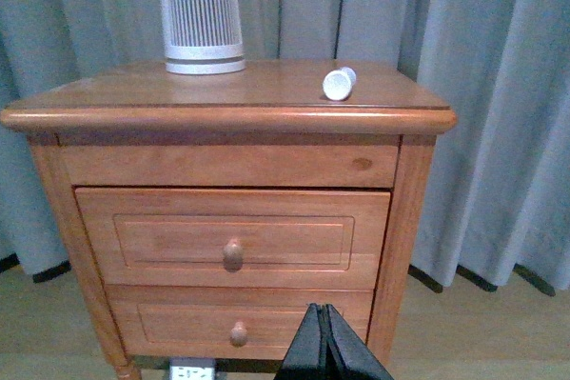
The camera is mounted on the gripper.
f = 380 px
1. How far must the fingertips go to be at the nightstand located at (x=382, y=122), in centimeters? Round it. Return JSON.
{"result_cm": 34}
